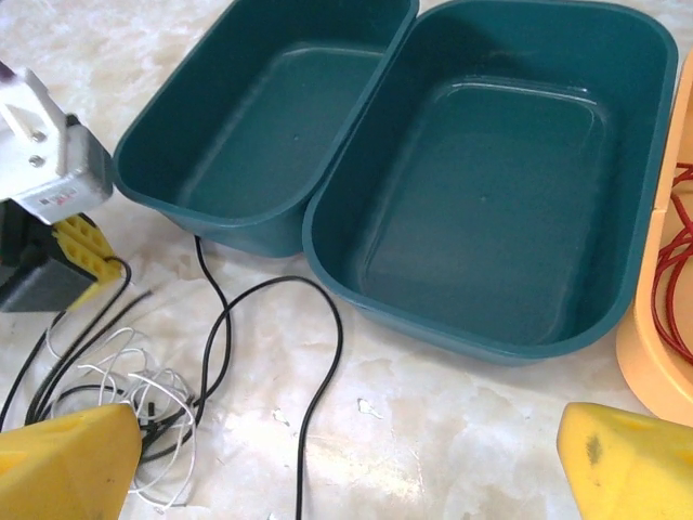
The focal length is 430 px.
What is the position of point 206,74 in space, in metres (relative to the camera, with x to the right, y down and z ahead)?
(-0.114, -0.155, 0.344)

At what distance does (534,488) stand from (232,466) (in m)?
0.165

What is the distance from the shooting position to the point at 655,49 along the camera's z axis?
25.1cm

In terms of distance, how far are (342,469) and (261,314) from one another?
111 mm

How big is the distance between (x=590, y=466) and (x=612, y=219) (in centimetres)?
19.5

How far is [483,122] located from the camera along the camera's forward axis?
1.059 feet

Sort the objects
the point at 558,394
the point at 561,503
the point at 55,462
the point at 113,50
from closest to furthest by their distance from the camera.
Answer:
the point at 55,462 < the point at 561,503 < the point at 558,394 < the point at 113,50

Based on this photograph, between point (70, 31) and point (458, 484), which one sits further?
point (70, 31)

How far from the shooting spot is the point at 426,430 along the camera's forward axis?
235 mm

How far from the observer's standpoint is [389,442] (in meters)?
0.236

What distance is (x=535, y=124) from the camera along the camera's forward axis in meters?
0.313

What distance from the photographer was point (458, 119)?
32.9 cm

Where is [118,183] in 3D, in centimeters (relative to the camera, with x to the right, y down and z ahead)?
(-15.0, -5.3, 27.9)

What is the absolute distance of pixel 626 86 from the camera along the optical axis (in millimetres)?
277

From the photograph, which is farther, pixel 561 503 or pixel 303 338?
pixel 303 338

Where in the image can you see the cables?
(119, 379)

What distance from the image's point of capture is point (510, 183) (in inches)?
11.57

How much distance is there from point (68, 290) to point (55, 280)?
1.4 cm
